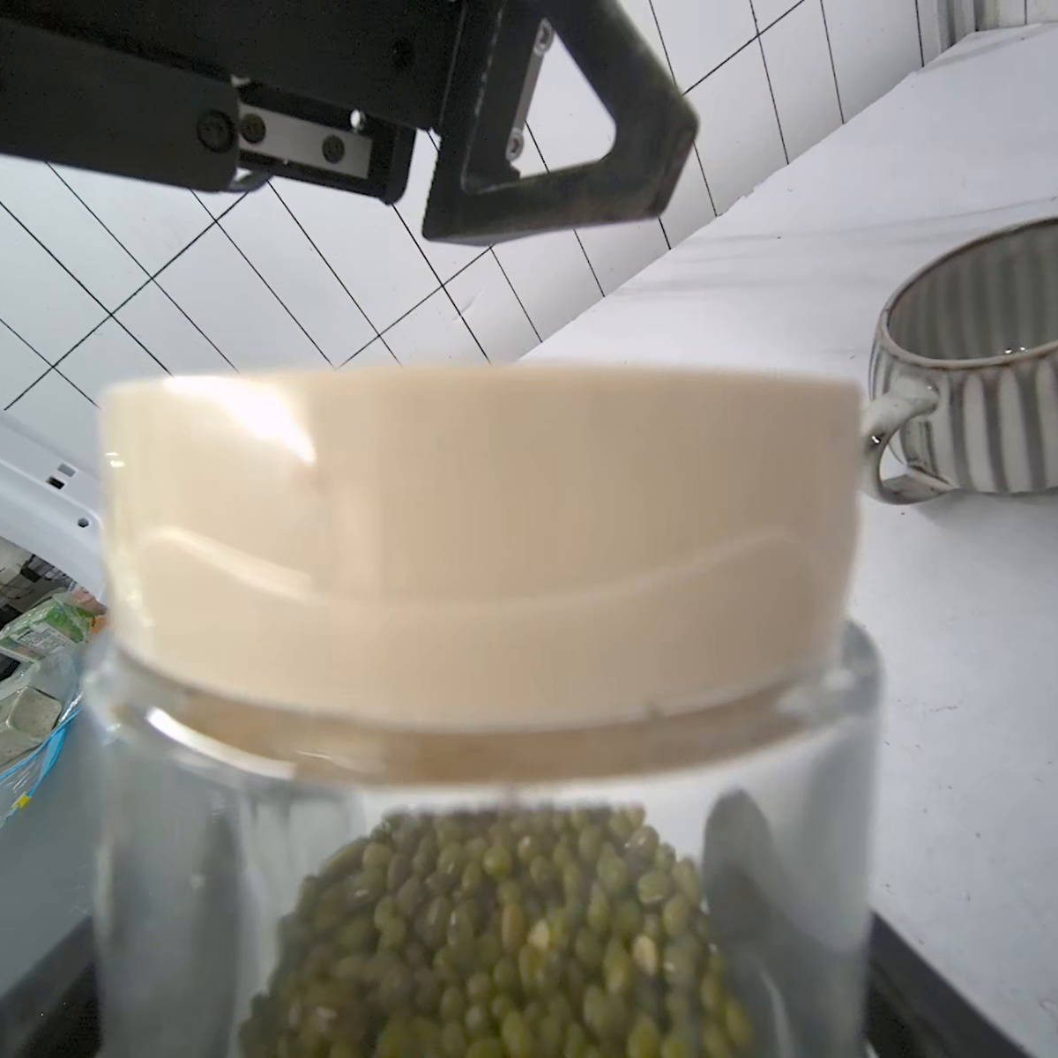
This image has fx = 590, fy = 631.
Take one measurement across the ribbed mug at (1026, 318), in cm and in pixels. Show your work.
Real span ≈ 11.1 cm
Edges: (1019, 223), (1041, 492)
Span in pixels = √((1041 − 1019)² + (492 − 223)²) = 270 px
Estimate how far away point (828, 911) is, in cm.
8.1
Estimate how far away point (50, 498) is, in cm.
34.5
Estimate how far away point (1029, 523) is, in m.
0.253
